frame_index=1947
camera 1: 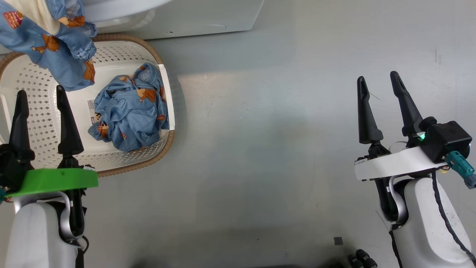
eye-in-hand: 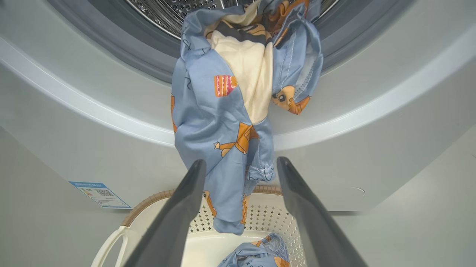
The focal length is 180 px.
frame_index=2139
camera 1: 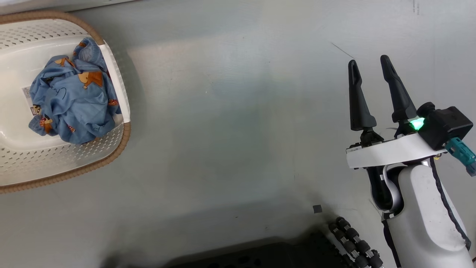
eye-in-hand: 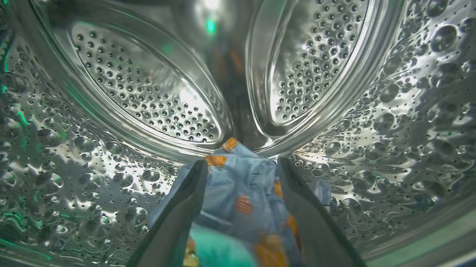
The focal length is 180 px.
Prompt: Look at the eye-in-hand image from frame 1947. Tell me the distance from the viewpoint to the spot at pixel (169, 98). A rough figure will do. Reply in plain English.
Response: I'd say 221 mm.

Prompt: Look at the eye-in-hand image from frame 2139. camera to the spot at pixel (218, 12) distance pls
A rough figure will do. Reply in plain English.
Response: Its depth is about 247 mm.

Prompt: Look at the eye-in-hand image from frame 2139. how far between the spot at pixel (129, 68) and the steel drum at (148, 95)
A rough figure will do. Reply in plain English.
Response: Looks like 50 mm.

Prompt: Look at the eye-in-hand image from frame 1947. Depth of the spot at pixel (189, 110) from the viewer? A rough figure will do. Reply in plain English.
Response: It's roughly 182 mm from the lens.

